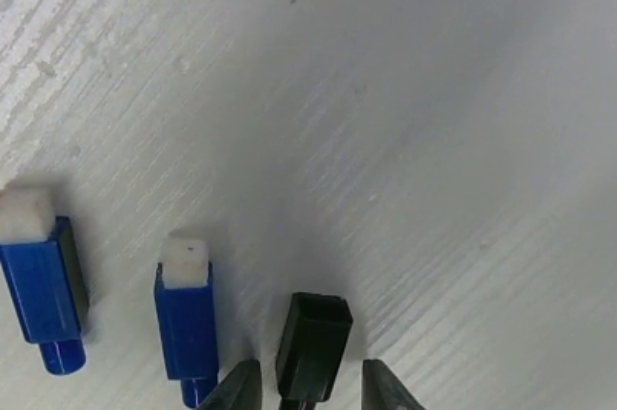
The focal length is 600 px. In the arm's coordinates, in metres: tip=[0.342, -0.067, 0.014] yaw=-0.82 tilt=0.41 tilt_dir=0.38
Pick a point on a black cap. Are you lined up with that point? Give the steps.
Black cap: pixel (320, 320)
Going straight down, the gripper lands at: (309, 372)
Offset right in the picture ≈ 0.001 m
Offset up in the picture ≈ 0.019 m
Picture right, in the arm's axes = (cos(yaw), sin(yaw)) = (cos(-0.82), sin(-0.82)) = (0.682, -0.731)
Picture up, in the arm's axes = (-sin(yaw), cos(yaw)) = (0.731, 0.682)
Move = offset right × picture right + offset up × picture up = 0.001 × (0.682, -0.731) + 0.019 × (0.731, 0.682) = (0.015, 0.012) m
Goal = tip + move = (0.342, -0.067) + (0.015, 0.012) = (0.357, -0.055) m
Length of the move = √(0.015² + 0.012²) = 0.019 m
Lined up (within 0.02 m)? 0.019 < 0.02, so yes
